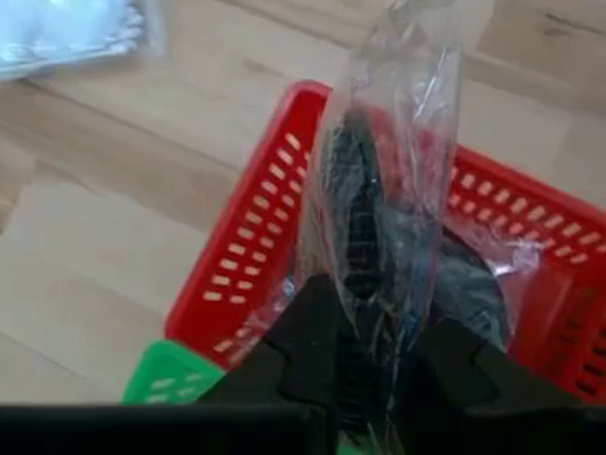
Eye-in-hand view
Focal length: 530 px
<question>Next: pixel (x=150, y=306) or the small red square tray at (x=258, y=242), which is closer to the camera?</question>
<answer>small red square tray at (x=258, y=242)</answer>
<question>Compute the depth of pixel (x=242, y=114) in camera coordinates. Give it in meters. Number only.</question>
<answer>0.264</answer>
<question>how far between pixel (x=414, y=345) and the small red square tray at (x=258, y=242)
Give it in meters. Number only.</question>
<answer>0.150</answer>
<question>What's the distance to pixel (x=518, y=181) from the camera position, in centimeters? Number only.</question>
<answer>18.8</answer>
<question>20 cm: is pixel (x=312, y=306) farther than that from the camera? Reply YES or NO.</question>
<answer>NO</answer>
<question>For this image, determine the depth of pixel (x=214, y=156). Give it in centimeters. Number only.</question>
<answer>26.4</answer>
